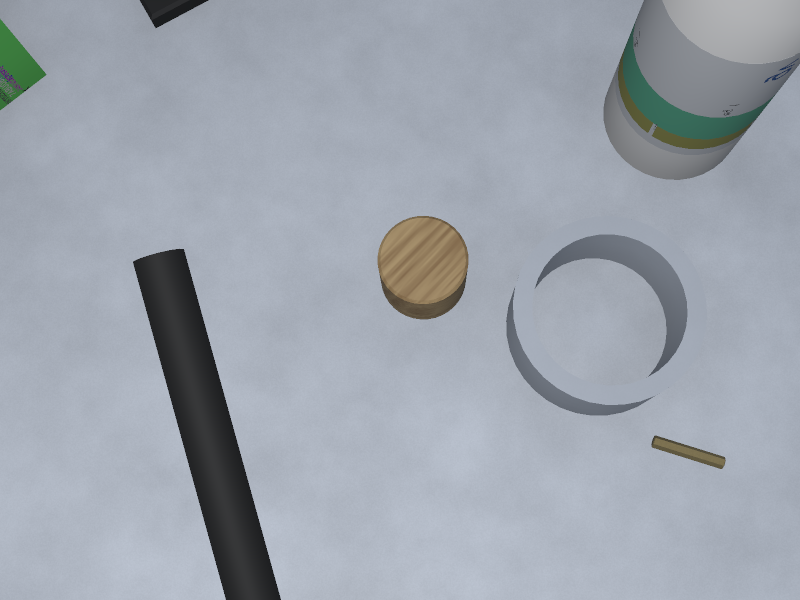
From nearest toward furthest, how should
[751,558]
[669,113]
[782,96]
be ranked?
[669,113] → [751,558] → [782,96]

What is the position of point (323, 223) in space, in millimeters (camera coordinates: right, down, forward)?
(-42, -42, 594)

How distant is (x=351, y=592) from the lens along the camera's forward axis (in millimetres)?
552

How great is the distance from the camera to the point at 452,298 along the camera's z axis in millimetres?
554

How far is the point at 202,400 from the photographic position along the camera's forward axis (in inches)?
17.33

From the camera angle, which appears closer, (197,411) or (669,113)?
(197,411)

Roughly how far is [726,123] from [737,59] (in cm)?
7.2

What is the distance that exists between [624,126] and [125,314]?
0.285 meters

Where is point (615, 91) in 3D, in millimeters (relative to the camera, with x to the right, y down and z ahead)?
(113, -109, 564)

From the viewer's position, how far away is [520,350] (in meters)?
0.537

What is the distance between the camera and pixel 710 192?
592 millimetres

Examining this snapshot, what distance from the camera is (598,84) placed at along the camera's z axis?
60.7 cm

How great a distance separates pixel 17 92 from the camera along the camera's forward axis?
2.001ft

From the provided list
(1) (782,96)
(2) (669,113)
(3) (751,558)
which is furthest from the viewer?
(1) (782,96)

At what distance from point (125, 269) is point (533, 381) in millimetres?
230

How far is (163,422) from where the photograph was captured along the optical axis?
57.3 centimetres

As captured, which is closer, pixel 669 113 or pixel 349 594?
pixel 669 113

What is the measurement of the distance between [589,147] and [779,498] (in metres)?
0.212

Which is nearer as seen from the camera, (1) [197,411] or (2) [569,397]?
(1) [197,411]

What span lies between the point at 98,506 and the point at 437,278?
214 millimetres

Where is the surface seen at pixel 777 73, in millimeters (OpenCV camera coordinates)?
(162, -97, 463)

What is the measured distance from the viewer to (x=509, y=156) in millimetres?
599

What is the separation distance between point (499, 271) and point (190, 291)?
0.198m
